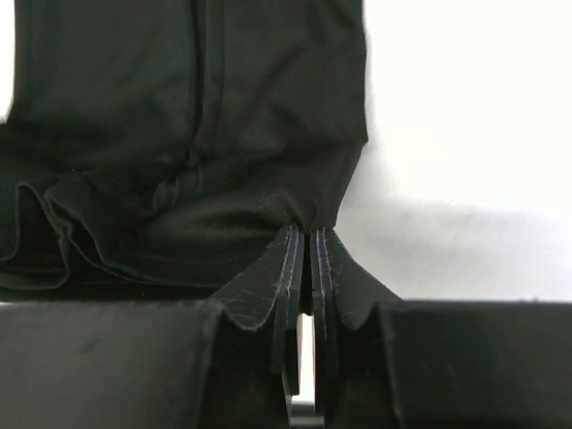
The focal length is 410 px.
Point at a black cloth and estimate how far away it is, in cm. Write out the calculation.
Position in the image: (184, 123)
Opposite edges: (9, 115), (363, 115)
Size in pixels = 363 - 9 = 354 px
Real size: about 22.1 cm
Distance = focal length * real size / size in pixels = 410 * 22.1 / 354 = 25.6 cm
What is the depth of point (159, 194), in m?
0.226
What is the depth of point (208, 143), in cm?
24.1
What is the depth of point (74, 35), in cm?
25.4
